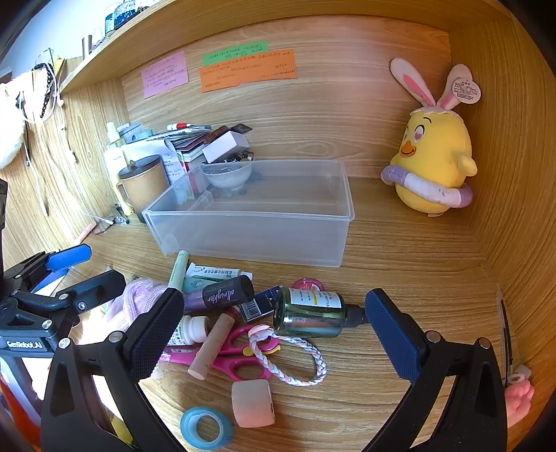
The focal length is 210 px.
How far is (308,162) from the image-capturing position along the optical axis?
1.057 feet

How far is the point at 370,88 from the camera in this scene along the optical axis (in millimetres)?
304

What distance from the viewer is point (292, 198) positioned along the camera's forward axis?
370 mm

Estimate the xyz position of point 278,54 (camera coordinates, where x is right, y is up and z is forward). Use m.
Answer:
(0.009, 0.333, 0.304)

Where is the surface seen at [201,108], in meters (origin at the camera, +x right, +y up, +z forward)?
(-0.164, 0.276, 0.408)

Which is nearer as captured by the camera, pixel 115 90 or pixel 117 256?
pixel 117 256

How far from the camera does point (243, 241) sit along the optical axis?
245 millimetres

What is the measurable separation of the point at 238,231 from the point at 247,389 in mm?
161

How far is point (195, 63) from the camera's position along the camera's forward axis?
0.338m

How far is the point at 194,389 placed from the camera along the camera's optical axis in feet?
0.462

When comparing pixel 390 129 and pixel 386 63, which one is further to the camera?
pixel 390 129

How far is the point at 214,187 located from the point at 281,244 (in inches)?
9.11

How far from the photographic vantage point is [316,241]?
0.726ft

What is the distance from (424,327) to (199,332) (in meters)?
0.215

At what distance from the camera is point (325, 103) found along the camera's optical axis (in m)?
0.348

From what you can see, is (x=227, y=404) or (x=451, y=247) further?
(x=451, y=247)

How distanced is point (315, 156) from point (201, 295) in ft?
1.148

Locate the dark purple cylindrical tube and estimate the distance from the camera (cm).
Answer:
(222,296), 18.3 cm

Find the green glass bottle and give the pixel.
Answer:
[309, 313]
